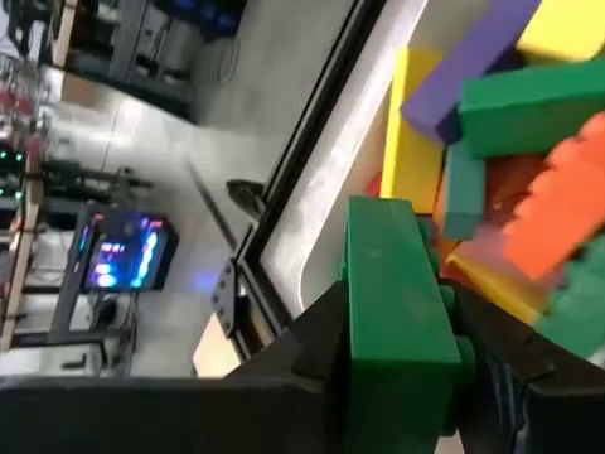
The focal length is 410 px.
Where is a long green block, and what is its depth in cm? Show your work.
Location: (405, 353)
Edge pixels: (351, 325), (450, 326)
Apparent size = √((450 − 351)² + (326 − 325)²) = 99 px
Physical size ≈ 1.9 cm
Distance from the camera = focal length × physical size ÷ apparent size = 410 × 1.9 ÷ 99 = 7.9 cm
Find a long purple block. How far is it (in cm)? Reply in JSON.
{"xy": [483, 54], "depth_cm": 16.6}
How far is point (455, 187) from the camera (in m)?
0.166
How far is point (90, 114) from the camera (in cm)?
404.2
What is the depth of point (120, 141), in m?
4.124
